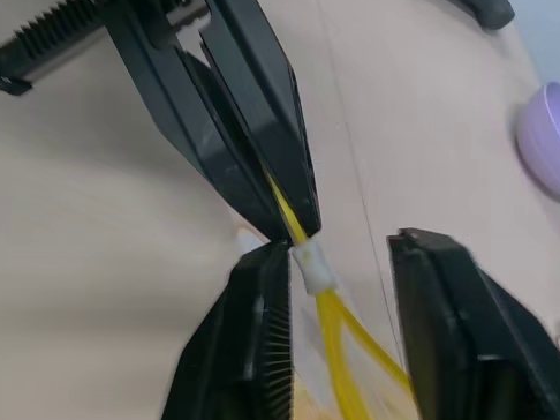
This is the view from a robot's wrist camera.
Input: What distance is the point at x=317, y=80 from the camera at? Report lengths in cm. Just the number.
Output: 32.9
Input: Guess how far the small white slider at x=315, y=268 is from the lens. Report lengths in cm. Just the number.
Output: 10.3
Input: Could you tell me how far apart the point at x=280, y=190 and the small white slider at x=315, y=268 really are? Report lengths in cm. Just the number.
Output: 1.9
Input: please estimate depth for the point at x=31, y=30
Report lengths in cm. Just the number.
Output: 12.8
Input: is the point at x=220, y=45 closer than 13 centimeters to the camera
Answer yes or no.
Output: yes
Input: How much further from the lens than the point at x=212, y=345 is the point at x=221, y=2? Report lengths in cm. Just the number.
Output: 3.3
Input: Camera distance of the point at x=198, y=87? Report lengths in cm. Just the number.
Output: 10.5
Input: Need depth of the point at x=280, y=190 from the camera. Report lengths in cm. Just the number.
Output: 10.1
